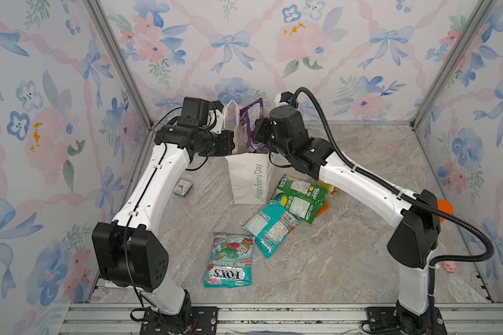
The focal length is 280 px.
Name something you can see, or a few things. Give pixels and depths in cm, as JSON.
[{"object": "green Fox's candy bag", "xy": [304, 198], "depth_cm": 94.6}, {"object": "teal candy bag", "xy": [273, 225], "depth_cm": 89.5}, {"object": "green red Fox's bag", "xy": [231, 264], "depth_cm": 83.1}, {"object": "orange green snack bag", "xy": [326, 207], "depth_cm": 95.3}, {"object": "small white alarm clock", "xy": [183, 187], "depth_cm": 99.8}]
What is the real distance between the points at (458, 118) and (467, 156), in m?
0.148
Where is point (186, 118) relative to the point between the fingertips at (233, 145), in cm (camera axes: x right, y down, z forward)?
-8.1, -5.6, -20.3
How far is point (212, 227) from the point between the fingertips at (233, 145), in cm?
30.0
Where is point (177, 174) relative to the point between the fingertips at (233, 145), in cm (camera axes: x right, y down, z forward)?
-7.5, 6.3, -28.7
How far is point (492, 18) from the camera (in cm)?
86.0
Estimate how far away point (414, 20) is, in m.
0.925
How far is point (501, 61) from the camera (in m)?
0.824
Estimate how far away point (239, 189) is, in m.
0.904
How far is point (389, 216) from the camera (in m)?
0.511
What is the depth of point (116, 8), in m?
0.888
